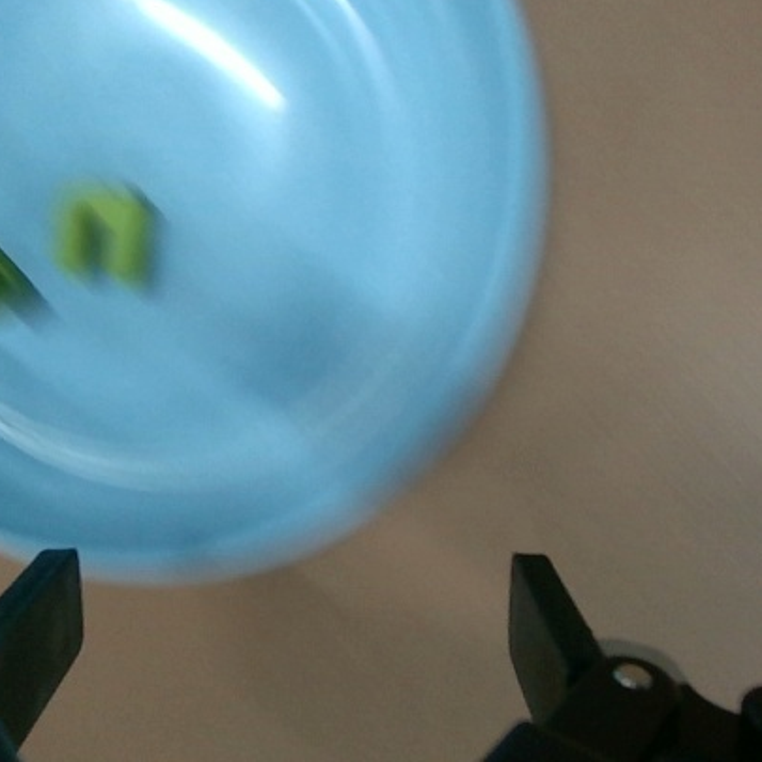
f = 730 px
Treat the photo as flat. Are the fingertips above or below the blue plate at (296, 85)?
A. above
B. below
B
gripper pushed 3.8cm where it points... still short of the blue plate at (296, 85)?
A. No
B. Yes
A
